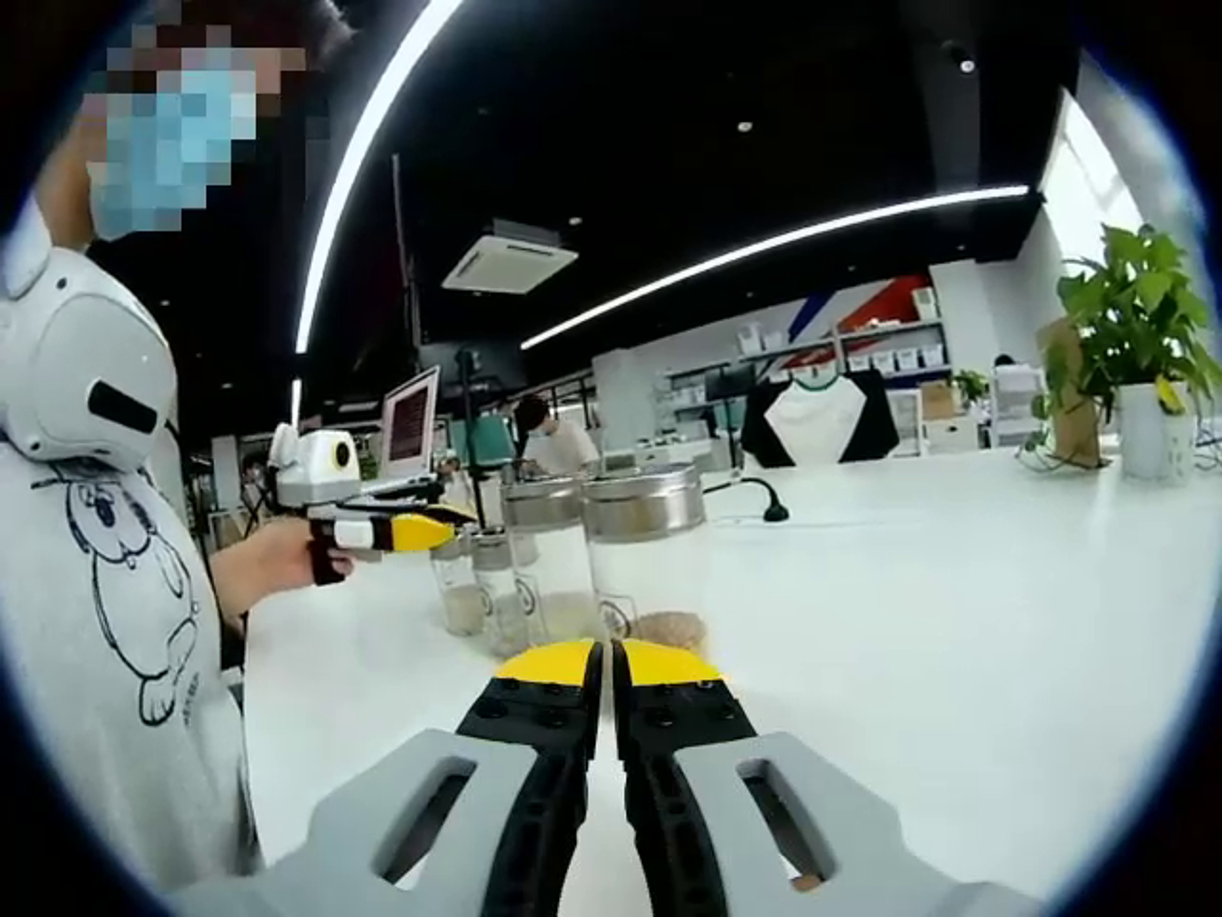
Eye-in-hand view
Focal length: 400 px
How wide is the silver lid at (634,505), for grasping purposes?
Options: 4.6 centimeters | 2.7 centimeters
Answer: 2.7 centimeters
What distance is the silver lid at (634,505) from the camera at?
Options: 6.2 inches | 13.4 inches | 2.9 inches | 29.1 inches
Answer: 6.2 inches
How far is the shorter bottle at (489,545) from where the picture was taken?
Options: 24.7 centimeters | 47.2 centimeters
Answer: 24.7 centimeters
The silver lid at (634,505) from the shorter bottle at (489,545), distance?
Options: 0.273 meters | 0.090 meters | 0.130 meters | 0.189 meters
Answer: 0.130 meters
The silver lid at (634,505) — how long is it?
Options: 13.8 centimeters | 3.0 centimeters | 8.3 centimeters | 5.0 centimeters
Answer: 5.0 centimeters
